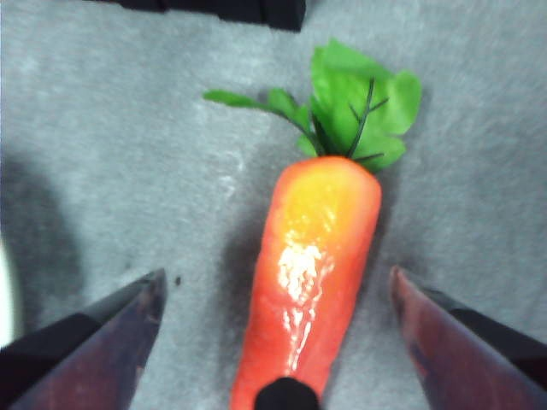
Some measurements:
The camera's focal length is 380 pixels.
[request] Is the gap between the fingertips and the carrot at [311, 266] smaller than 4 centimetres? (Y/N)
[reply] Y
